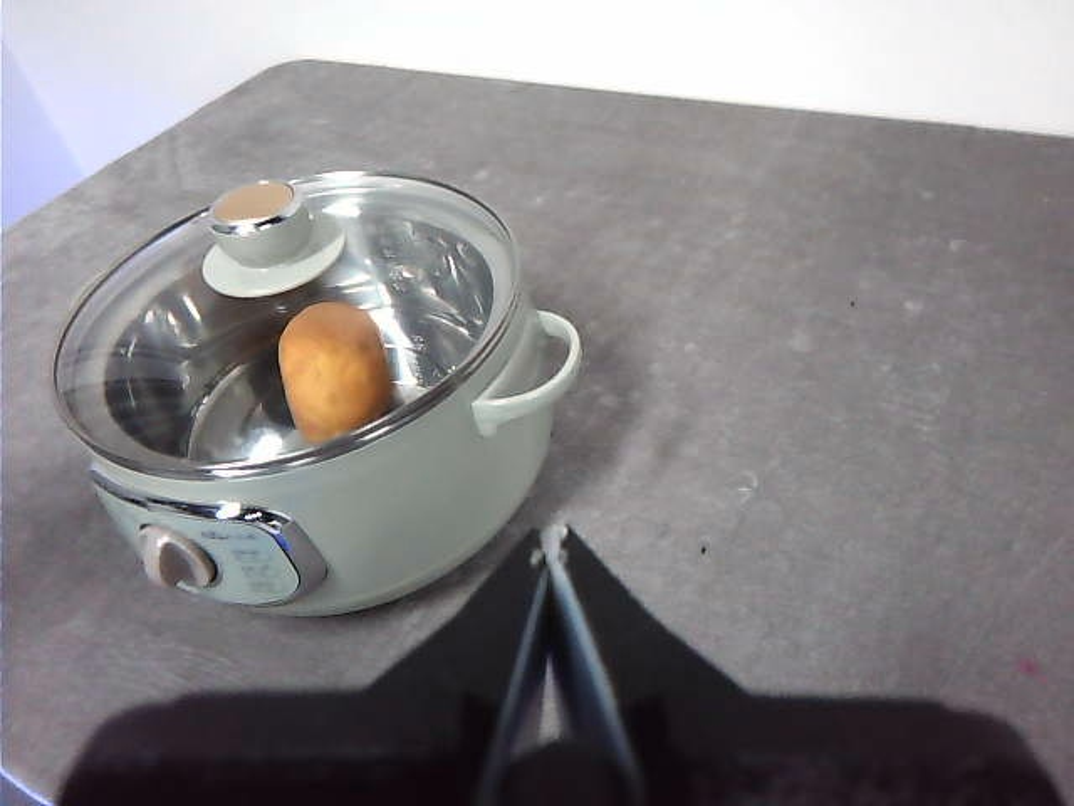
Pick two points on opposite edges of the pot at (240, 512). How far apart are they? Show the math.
Physical size: about 23.4 cm
Edges: (116, 527), (515, 260)
Size in pixels = sqrt((515 - 116)^2 + (527 - 260)^2) = 480 px
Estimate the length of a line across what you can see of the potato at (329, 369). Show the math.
Physical size: about 5.6 cm
Edges: (283, 381), (384, 356)
Size in pixels = sqrt((384 - 283)^2 + (381 - 356)^2) = 104 px
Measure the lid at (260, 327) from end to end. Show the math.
Physical size: about 23.5 cm
Edges: (54, 377), (516, 266)
Size in pixels = sqrt((516 - 54)^2 + (377 - 266)^2) = 475 px
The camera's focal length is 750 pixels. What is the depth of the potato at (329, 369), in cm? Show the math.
Depth = focal length * physical size / size in pixels = 750 * 5.6 / 104 = 40.4 cm
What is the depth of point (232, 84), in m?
1.128
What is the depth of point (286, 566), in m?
0.349
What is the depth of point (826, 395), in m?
0.487
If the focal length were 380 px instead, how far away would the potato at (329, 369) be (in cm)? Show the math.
Depth = focal length * physical size / size in pixels = 380 * 5.6 / 104 = 20.5 cm
